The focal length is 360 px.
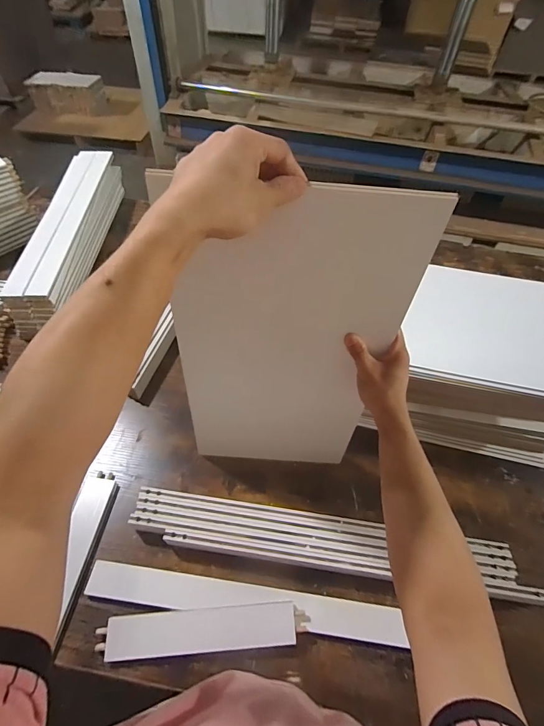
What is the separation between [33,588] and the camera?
0.215m

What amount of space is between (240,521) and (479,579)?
401 millimetres

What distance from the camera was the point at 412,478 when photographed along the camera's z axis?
1.435ft

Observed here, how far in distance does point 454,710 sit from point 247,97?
268.8 cm

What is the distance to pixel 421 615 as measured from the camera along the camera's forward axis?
35.2cm

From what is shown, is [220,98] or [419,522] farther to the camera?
[220,98]

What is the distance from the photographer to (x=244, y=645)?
564mm

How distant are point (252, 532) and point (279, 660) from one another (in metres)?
0.185

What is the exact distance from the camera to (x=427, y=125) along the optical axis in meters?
2.127

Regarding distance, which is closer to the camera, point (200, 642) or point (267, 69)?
point (200, 642)

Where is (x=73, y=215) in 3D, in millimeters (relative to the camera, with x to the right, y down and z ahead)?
(-553, -412, 1017)

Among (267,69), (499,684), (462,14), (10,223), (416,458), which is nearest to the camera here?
(499,684)

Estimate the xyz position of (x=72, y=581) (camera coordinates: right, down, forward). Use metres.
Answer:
(-0.324, 0.354, 0.593)

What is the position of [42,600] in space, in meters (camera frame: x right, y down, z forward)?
(-0.137, 0.141, 0.217)

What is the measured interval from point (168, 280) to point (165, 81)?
238.3cm

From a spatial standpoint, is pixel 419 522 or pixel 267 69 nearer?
pixel 419 522

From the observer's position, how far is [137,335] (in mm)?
276

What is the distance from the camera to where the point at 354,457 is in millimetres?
775

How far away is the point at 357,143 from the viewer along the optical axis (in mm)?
2158

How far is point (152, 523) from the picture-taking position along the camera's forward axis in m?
0.630

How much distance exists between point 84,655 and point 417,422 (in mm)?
712

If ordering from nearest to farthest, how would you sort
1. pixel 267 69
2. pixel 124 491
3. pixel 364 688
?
pixel 364 688
pixel 124 491
pixel 267 69

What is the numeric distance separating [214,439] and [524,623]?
59.0 cm
